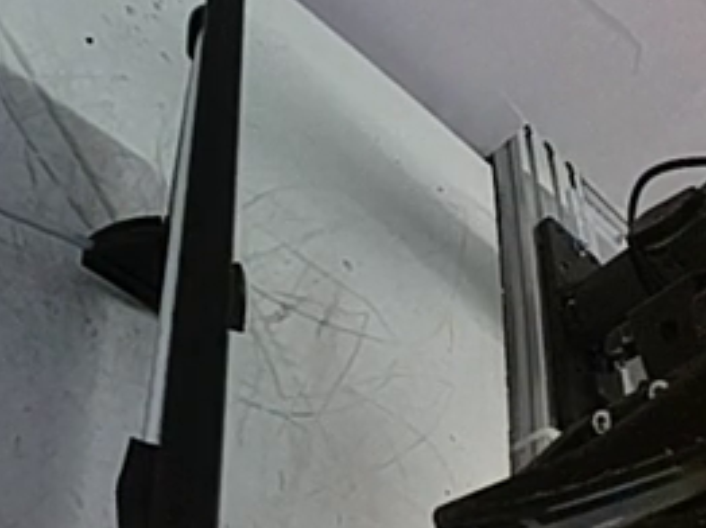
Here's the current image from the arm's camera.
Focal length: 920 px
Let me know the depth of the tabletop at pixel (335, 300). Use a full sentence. The tabletop at pixel (335, 300) has a depth from the camera of 0.464 m.
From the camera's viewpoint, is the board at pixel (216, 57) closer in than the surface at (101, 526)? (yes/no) yes
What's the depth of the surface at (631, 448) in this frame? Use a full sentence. In this image, the depth of the surface at (631, 448) is roughly 0.192 m.
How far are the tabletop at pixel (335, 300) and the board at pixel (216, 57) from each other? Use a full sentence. The segment joining the tabletop at pixel (335, 300) and the board at pixel (216, 57) has a length of 0.344 m.
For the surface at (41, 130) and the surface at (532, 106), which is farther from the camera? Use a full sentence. Measured from the camera, the farther of the surface at (41, 130) and the surface at (532, 106) is the surface at (532, 106).
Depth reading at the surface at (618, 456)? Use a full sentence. Looking through the camera, the surface at (618, 456) is about 0.192 m away.
